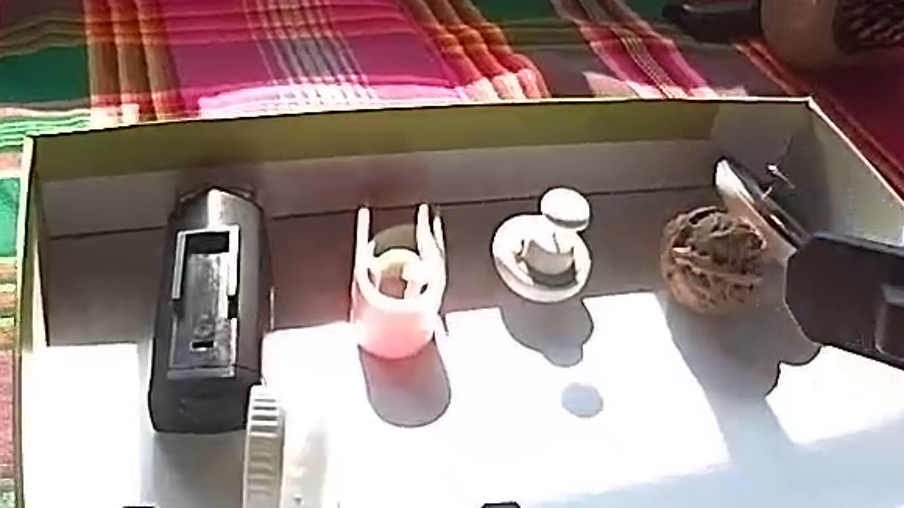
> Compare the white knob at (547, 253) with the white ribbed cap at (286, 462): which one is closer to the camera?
Closer: the white ribbed cap
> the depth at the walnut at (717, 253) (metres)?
It's roughly 0.239 m from the lens.
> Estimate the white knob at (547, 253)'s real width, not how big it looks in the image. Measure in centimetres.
The white knob at (547, 253): about 2.6 cm.
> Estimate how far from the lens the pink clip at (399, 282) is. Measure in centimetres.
Its depth is about 23.8 cm.
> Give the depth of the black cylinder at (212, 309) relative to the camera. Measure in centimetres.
Its depth is about 21.7 cm.
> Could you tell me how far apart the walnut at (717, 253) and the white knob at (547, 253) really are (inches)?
Around 1.8 in.
